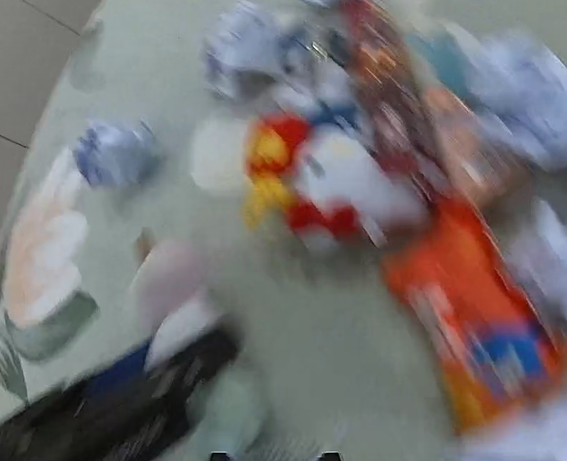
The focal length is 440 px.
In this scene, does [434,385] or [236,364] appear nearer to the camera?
[434,385]

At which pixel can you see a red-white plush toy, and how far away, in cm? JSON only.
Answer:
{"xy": [328, 185], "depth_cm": 18.9}

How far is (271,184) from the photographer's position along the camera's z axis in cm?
20.8

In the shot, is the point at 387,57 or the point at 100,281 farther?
the point at 100,281

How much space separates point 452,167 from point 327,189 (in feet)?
0.180

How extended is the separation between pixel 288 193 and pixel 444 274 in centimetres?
7.8

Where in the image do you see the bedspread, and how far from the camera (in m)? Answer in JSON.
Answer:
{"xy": [336, 364], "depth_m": 0.191}

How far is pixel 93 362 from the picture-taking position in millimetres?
273

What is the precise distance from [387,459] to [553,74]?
17.6cm

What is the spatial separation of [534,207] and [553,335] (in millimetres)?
65

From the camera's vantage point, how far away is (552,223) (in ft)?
0.428

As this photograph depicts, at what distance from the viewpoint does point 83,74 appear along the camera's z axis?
0.451m

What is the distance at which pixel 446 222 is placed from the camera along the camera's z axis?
0.564ft

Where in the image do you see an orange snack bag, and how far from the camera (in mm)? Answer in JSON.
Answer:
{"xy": [485, 314], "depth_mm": 146}

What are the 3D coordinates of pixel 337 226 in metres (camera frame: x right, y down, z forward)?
(0.023, -0.002, 0.187)

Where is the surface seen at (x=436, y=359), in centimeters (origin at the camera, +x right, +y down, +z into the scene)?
(6.5, 5.1, 17.0)

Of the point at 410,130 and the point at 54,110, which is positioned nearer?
the point at 410,130

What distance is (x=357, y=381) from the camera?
183 millimetres

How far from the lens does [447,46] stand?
19.5 centimetres

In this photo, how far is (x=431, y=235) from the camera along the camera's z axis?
6.90 inches
